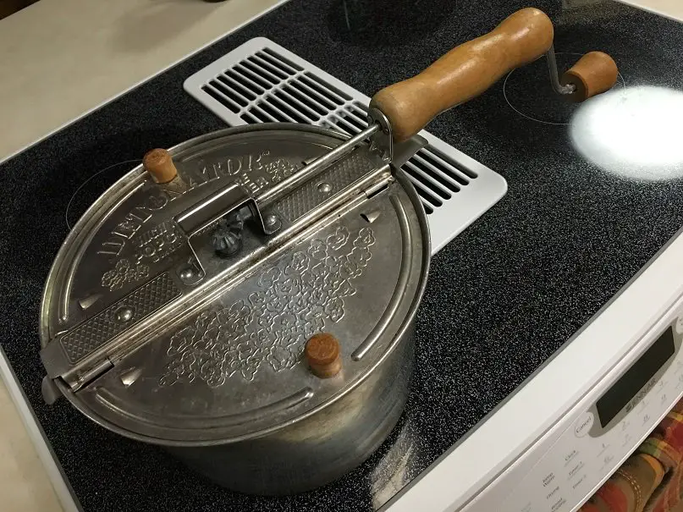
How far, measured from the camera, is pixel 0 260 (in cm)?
64

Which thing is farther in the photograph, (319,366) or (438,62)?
(438,62)

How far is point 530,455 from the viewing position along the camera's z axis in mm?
455

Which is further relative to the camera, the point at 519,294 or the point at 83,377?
the point at 519,294

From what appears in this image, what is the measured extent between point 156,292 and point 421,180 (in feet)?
1.03

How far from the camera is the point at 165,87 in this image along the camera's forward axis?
30.8 inches

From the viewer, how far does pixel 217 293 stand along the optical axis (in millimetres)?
418

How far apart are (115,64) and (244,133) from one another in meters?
0.44

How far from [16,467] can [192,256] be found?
30 centimetres

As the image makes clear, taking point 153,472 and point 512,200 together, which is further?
point 512,200

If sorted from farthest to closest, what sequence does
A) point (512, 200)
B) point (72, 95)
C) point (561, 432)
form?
point (72, 95), point (512, 200), point (561, 432)

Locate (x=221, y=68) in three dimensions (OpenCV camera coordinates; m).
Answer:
(-0.17, -0.26, 0.78)

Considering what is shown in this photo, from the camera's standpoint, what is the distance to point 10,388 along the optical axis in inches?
21.7

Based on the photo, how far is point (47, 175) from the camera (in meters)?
0.71

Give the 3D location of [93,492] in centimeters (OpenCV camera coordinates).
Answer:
(-21, 20, 48)

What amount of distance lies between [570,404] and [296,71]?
0.54 metres

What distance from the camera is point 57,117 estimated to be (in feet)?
2.56

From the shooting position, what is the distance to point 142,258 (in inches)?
17.3

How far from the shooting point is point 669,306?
50 centimetres

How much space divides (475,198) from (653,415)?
0.94 feet

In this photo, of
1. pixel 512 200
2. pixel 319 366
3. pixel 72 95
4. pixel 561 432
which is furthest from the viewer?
pixel 72 95

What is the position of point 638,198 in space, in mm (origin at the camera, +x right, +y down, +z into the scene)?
(302, -58, 564)

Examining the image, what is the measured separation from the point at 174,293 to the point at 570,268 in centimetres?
36
